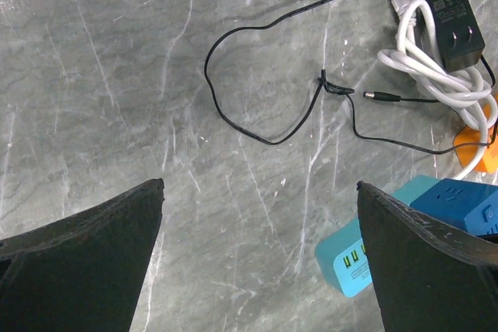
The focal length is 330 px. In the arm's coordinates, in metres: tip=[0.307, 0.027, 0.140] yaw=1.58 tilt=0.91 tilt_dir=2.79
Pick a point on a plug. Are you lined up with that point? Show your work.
Plug: at (460, 42)
Spot straight below the gripper: (199, 161)
Error right in the image ~ 0.227 m
Error up in the image ~ 0.106 m
Image right, in the arm's axes = (cos(yaw), sin(yaw)) = (cos(1.58), sin(1.58)) = (-0.009, 1.000)
Image up, in the arm's axes = (-sin(yaw), cos(yaw)) = (-1.000, -0.009)
Move = error right * image right + error up * image up = 0.227 * (-0.009, 1.000) + 0.106 * (-1.000, -0.009) = (-0.108, 0.226) m
Target = tip + move = (0.307, 0.027) + (-0.108, 0.226) = (0.199, 0.253) m
Distance to move = sqrt((-0.108)**2 + 0.226**2) = 0.250 m
Lined up (within 0.02 m)? 0.250 >= 0.02, so no
